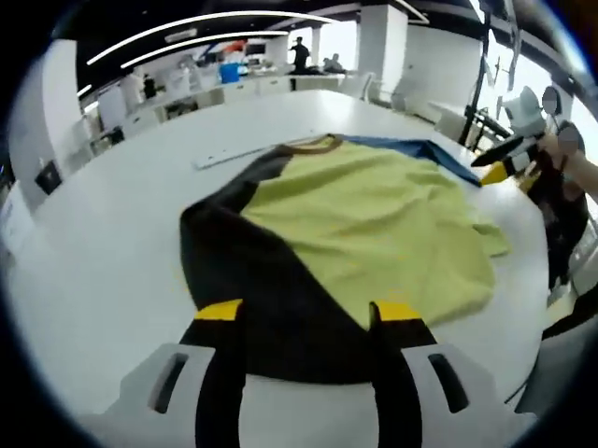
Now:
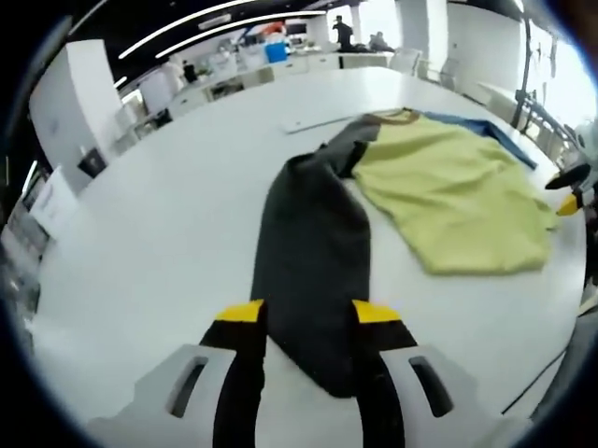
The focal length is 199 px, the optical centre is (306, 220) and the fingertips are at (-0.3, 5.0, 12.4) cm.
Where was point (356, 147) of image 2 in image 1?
[245, 189]
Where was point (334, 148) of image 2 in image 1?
[229, 191]
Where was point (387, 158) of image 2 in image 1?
[285, 196]
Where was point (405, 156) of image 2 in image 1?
[310, 191]
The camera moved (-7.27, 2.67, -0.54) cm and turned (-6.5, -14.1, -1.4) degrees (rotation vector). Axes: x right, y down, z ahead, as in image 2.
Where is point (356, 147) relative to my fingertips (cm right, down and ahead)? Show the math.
In image 1: (245, 189)
Lens distortion: too large to triangulate
Estimated depth ≈ 22.4 cm
Right of the camera ≈ 6.0 cm
Down from the camera ≈ -8.8 cm
From the fingertips = (right, down, depth) - fingertips = (6.0, -8.8, 22.4) - (-0.3, 5.0, 12.4) = (6.3, -13.8, 10.0) cm
Between the fingers? no
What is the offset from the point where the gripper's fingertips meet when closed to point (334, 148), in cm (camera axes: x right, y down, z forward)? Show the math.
In image 1: (229, 191)
Lens distortion: too large to triangulate
Estimated depth ≈ 25.3 cm
Right of the camera ≈ 3.7 cm
Down from the camera ≈ -9.6 cm
From the fingertips = (right, down, depth) - fingertips = (3.7, -9.6, 25.3) - (-0.3, 5.0, 12.4) = (4.0, -14.6, 12.9) cm
Between the fingers? no
